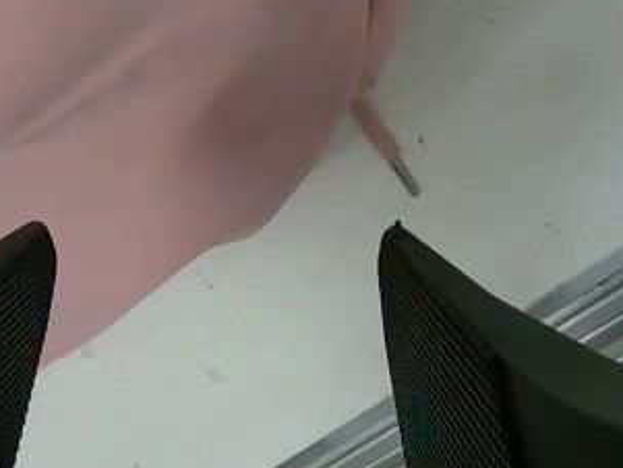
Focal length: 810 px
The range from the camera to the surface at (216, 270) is 12 inches.
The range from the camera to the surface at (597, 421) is 3 inches.
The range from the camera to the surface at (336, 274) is 12 inches.
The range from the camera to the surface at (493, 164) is 11 inches.
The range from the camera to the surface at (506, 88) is 11 inches.
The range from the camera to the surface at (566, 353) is 4 inches.
